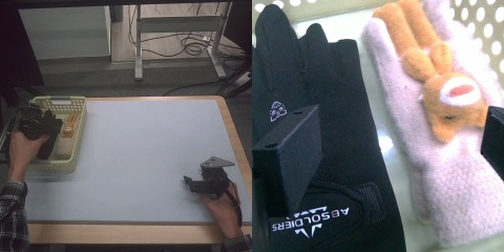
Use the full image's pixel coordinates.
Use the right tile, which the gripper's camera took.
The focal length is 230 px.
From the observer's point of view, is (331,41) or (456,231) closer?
(456,231)

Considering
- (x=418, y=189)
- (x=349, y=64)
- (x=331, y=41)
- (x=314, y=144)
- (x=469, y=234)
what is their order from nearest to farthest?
(x=314, y=144), (x=469, y=234), (x=418, y=189), (x=349, y=64), (x=331, y=41)

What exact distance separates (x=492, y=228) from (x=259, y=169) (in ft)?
0.44

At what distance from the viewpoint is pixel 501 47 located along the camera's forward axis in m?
0.15

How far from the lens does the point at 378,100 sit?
0.20 m

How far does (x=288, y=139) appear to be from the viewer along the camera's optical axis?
7.6 centimetres

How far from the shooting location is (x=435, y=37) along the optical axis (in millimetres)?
172

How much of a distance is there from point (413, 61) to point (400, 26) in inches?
1.62

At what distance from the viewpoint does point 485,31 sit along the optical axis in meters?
0.17

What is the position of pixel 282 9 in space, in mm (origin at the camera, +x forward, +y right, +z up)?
(207, -85, 104)

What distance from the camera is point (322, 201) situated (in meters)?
0.14

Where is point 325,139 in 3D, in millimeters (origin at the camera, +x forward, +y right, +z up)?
(158, -36, -9)

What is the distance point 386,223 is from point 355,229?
0.067 ft

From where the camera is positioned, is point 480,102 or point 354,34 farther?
point 354,34

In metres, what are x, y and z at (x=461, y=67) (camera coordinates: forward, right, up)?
(0.158, 0.059, 0.041)

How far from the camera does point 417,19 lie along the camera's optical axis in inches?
7.27

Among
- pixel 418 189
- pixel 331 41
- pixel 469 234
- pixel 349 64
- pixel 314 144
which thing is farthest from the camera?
pixel 331 41

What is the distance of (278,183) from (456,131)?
0.364ft

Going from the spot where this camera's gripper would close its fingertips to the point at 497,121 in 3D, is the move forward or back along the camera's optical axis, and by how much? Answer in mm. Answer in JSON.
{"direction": "back", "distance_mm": 18}

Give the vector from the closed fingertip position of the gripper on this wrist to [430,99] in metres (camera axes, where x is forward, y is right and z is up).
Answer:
(0.038, 0.024, 0.013)

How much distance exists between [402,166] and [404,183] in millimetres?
13

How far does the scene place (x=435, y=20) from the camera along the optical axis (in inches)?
7.08

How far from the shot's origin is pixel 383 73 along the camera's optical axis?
175 mm

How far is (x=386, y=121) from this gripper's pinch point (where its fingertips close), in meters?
0.08

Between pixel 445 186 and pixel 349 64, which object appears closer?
pixel 445 186

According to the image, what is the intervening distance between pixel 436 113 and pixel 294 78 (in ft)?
0.35

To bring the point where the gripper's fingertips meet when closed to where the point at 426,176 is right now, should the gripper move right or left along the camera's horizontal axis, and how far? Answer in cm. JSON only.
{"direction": "right", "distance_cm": 2.2}
